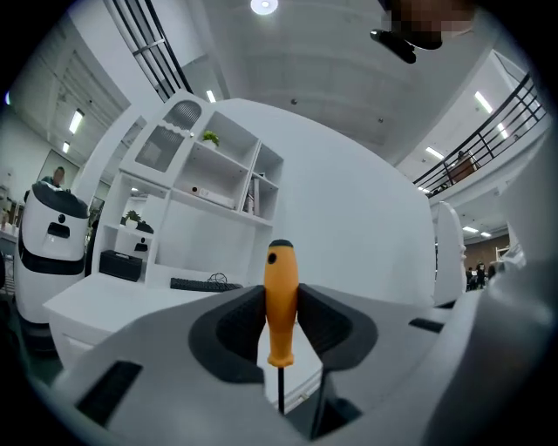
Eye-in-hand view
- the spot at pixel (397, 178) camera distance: 141.1 cm
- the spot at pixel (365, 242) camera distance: 118.5 cm
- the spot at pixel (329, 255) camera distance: 115.4 cm
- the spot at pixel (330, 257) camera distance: 115.0 cm
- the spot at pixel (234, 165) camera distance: 81.2 cm
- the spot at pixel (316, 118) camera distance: 400.1 cm
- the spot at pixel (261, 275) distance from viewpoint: 90.6 cm
